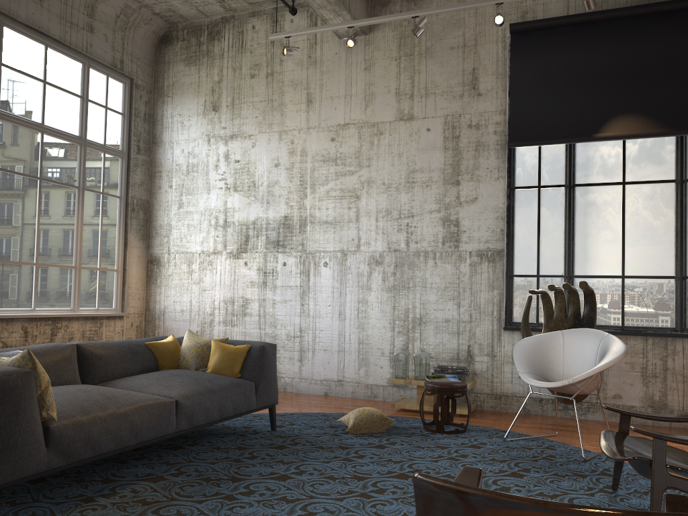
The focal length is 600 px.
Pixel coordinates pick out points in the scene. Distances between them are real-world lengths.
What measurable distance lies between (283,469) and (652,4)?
6.03 metres

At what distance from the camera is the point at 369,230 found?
24.8ft

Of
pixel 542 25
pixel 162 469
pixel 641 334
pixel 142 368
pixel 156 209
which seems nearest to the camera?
pixel 162 469

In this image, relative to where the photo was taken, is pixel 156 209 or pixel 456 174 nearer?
pixel 456 174

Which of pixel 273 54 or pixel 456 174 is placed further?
pixel 273 54

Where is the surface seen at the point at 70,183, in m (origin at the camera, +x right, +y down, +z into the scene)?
(-3.50, -1.20, 7.63)

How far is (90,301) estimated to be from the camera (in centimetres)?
795

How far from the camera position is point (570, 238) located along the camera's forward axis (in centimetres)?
673

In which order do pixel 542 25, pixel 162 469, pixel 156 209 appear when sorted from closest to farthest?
pixel 162 469
pixel 542 25
pixel 156 209

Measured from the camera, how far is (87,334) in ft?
25.7

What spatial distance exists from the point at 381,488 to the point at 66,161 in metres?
5.98

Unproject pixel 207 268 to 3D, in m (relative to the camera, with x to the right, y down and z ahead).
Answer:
(-1.94, -0.12, 8.45)

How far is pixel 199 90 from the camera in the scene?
28.4 ft

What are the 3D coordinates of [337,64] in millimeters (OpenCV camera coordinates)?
(-84, -2802, 7833)

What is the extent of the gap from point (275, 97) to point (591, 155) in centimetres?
416

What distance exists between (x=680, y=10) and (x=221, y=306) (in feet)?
21.4

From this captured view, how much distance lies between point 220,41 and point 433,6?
3108mm

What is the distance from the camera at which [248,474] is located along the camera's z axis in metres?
4.15

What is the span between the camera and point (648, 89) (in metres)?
6.42

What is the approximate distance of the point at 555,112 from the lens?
6777 mm

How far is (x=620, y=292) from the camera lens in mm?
6550

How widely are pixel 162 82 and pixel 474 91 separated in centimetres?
467

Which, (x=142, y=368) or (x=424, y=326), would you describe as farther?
(x=424, y=326)
